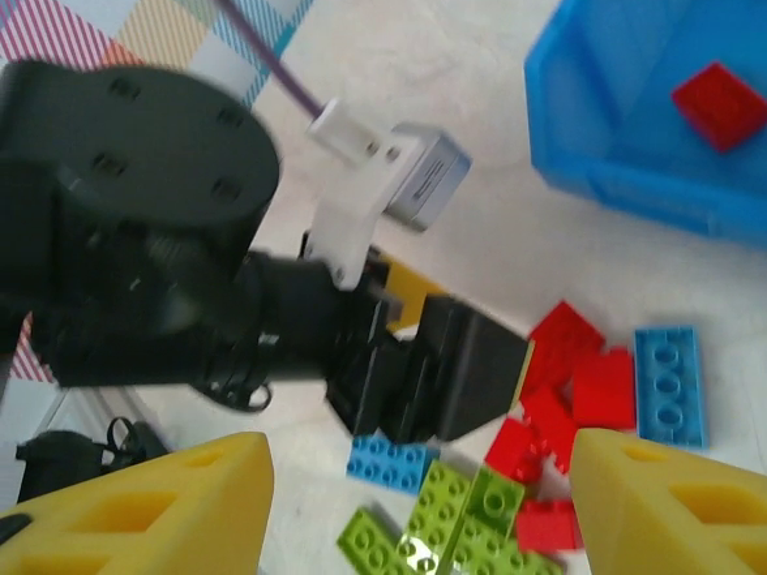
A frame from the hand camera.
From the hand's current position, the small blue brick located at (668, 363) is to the right.
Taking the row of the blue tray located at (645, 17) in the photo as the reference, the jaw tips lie below it.
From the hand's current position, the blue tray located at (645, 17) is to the right.
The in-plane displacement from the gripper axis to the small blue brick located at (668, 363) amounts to 0.137 m to the right and 0.098 m down.
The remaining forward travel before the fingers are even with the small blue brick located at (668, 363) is 0.157 m.
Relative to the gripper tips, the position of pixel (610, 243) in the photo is higher.
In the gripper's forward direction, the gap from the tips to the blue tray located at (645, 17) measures 0.309 m.
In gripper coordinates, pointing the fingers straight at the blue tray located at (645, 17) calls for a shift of 0.153 m to the right and 0.070 m up.
